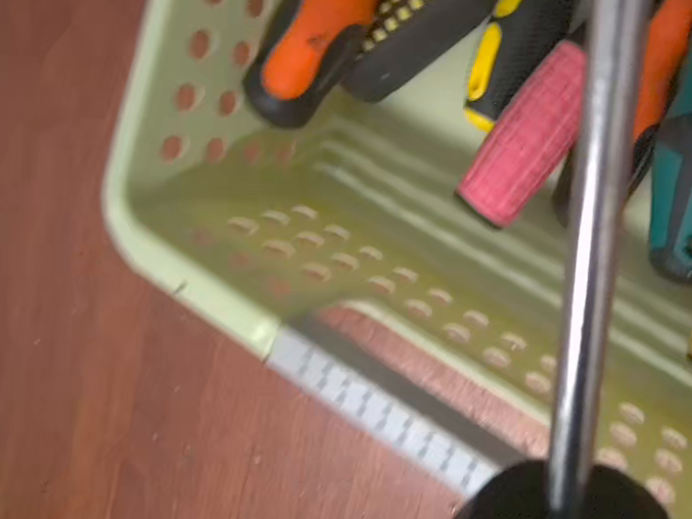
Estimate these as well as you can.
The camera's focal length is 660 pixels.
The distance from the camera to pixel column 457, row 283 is 24.1cm.
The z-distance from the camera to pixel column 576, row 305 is 6.1cm.
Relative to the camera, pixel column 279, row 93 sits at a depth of 21.8cm.
